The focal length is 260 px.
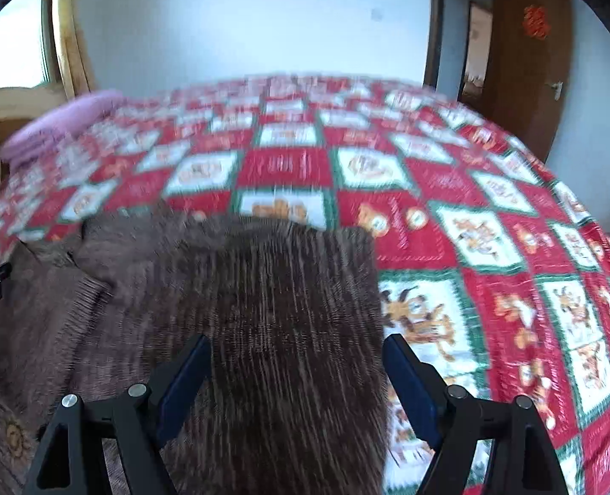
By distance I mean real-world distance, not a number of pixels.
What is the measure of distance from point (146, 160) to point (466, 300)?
1.403 ft

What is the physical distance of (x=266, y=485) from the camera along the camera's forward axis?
7.6cm

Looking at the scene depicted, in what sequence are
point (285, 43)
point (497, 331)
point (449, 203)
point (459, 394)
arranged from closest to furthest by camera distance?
point (459, 394) < point (497, 331) < point (449, 203) < point (285, 43)

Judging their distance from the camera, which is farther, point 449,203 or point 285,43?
point 285,43

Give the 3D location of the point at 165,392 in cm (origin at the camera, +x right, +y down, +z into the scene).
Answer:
(-4.3, 4.4, 6.3)

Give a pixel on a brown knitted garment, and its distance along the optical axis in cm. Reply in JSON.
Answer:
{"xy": [275, 335], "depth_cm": 13.0}

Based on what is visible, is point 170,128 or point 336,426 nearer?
point 336,426

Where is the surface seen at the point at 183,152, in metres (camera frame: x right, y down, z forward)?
(-0.173, -0.140, 0.329)

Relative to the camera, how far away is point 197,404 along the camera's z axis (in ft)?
0.342

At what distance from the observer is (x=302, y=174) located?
25.9cm

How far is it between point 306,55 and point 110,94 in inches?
51.14

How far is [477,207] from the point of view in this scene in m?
0.236

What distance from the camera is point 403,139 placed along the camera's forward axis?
348 mm

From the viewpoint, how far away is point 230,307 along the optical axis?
5.62 inches

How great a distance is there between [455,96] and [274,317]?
4.280 metres

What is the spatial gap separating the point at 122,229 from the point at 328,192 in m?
0.200

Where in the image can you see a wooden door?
[526,59]

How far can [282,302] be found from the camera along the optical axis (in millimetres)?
145

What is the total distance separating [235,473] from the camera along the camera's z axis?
0.080 meters
